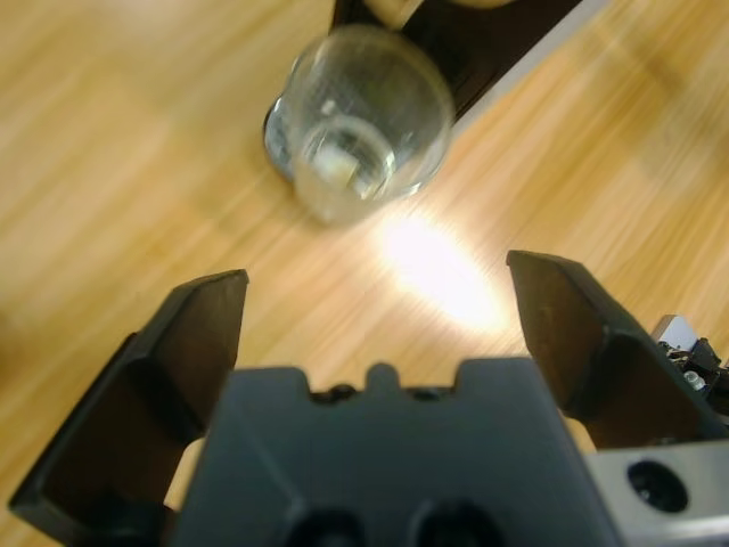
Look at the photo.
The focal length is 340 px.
The picture puts the spot at pixel <271, 162> at a depth of 9.1 inches.
From the viewpoint, the spot at pixel <415, 341> is farther than the spot at pixel <513, 54> by approximately 5.2 inches.
From the camera's viewpoint, the closer of the spot at pixel <161, 120> and the spot at pixel <548, 515> is the spot at pixel <548, 515>.
The spot at pixel <251, 46> is at a depth of 9.0 inches.
The direct distance between the spot at pixel <461, 351> and the spot at pixel <415, 341> works out to 1.6 inches.
The distance of the spot at pixel <161, 120> from the spot at pixel <548, 515> is about 10.7 inches.
